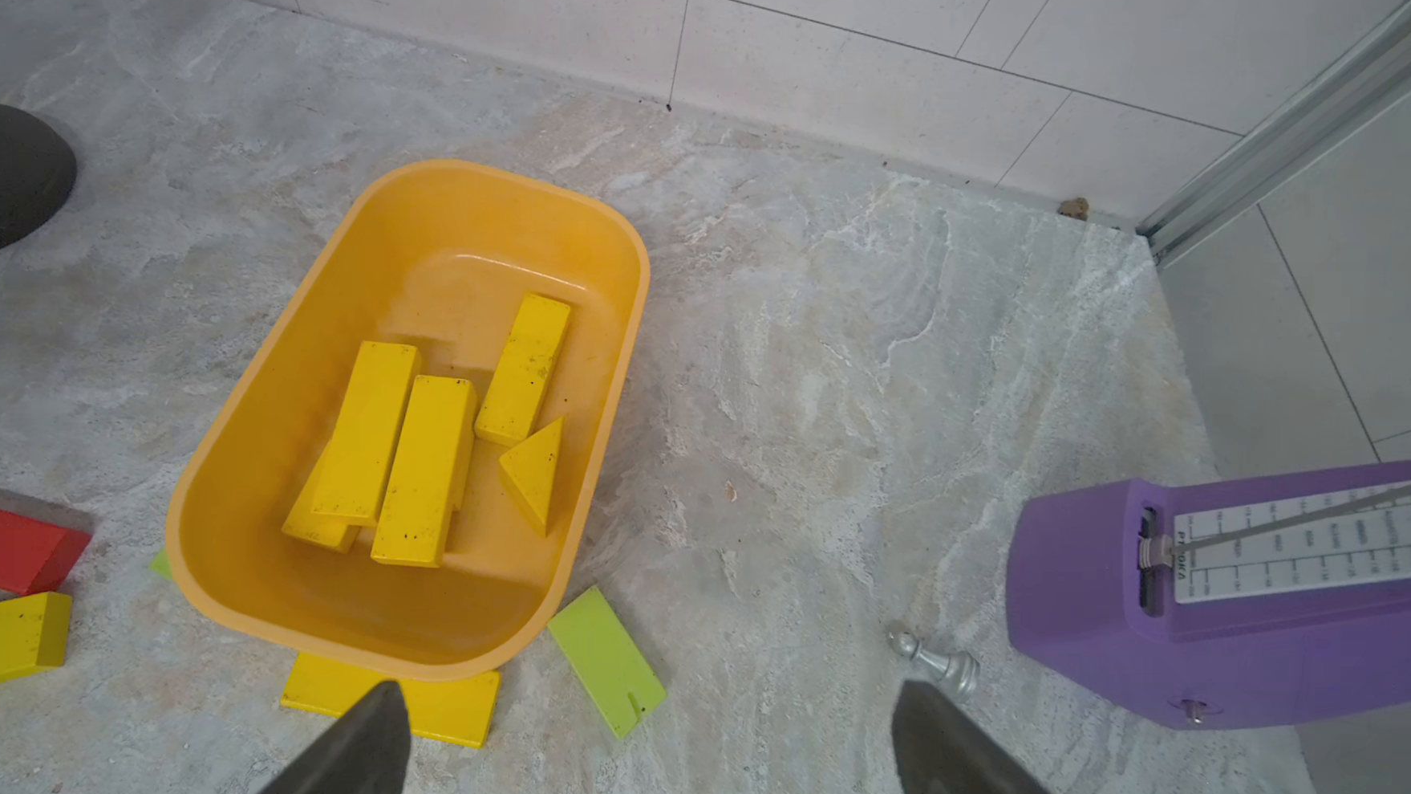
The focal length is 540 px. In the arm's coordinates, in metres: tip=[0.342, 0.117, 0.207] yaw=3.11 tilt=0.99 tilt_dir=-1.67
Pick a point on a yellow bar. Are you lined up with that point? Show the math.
Yellow bar: at (429, 470)
Spot straight below the gripper: (610, 720)
Gap right in the picture ≈ -0.097 m
Gap up in the picture ≈ 0.100 m
Picture right, in the arm's axes = (cos(yaw), sin(yaw)) = (cos(3.11), sin(3.11)) = (-1.000, 0.032)
Picture up, in the arm's axes = (-sin(yaw), cos(yaw)) = (-0.032, -1.000)
Move = gap right * picture right + gap up * picture up = -0.097 * (-1.000, 0.032) + 0.100 * (-0.032, -1.000) = (0.094, -0.103) m
Target = tip + move = (0.342, 0.117) + (0.094, -0.103) = (0.436, 0.014) m
Length of the move = sqrt(0.094^2 + (-0.103)^2) = 0.139 m
Lined up (within 0.02 m)? 0.139 >= 0.02, so no
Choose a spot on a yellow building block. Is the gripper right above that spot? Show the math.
Yellow building block: at (515, 396)
Spot straight below the gripper: (610, 720)
Gap right in the picture ≈ -0.063 m
Gap up in the picture ≈ 0.149 m
Picture right, in the arm's axes = (cos(yaw), sin(yaw)) = (cos(3.11), sin(3.11)) = (-1.000, 0.032)
Picture up, in the arm's axes = (-sin(yaw), cos(yaw)) = (-0.032, -1.000)
Move = gap right * picture right + gap up * picture up = -0.063 * (-1.000, 0.032) + 0.149 * (-0.032, -1.000) = (0.058, -0.151) m
Target = tip + move = (0.342, 0.117) + (0.058, -0.151) = (0.400, -0.034) m
Length of the move = sqrt(0.058^2 + (-0.151)^2) = 0.162 m
Lined up (within 0.02 m)? 0.162 >= 0.02, so no
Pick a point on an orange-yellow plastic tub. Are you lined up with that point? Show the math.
Orange-yellow plastic tub: at (451, 238)
Spot straight below the gripper: (610, 720)
Gap right in the picture ≈ -0.118 m
Gap up in the picture ≈ 0.252 m
Picture right, in the arm's axes = (cos(yaw), sin(yaw)) = (cos(3.11), sin(3.11)) = (-1.000, 0.032)
Picture up, in the arm's axes = (-sin(yaw), cos(yaw)) = (-0.032, -1.000)
Move = gap right * picture right + gap up * picture up = -0.118 * (-1.000, 0.032) + 0.252 * (-0.032, -1.000) = (0.110, -0.256) m
Target = tip + move = (0.342, 0.117) + (0.110, -0.256) = (0.452, -0.139) m
Length of the move = sqrt(0.110^2 + (-0.256)^2) = 0.279 m
Lined up (within 0.02 m)? 0.279 >= 0.02, so no
